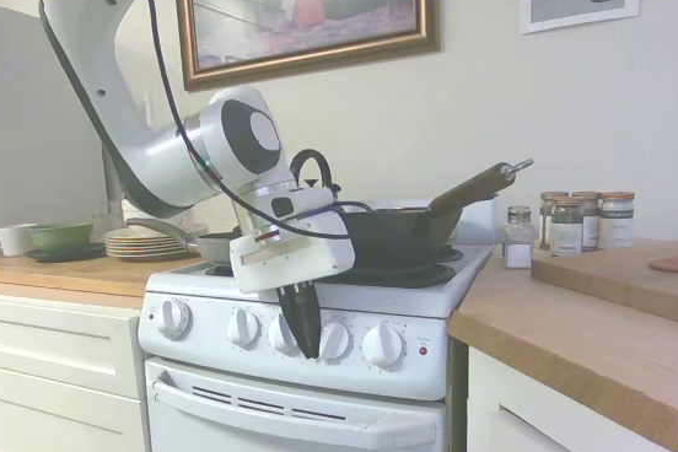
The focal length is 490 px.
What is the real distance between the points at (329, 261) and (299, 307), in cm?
9.7
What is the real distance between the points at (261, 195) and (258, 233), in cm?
5.2
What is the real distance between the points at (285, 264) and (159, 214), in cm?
16.2
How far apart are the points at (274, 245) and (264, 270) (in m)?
0.042
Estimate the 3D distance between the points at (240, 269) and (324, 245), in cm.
17.1
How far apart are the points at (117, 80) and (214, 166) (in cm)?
13.9
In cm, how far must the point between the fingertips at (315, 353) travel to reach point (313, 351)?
1.5
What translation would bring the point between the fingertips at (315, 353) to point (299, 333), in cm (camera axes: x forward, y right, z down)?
-0.3, -2.1, -2.6
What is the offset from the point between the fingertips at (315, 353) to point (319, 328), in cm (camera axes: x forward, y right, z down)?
-0.5, 0.6, -3.3
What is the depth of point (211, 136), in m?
0.499
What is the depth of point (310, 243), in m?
0.572
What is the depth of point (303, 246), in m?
0.577
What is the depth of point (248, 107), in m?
0.518
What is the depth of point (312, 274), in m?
0.578
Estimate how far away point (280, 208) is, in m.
0.570
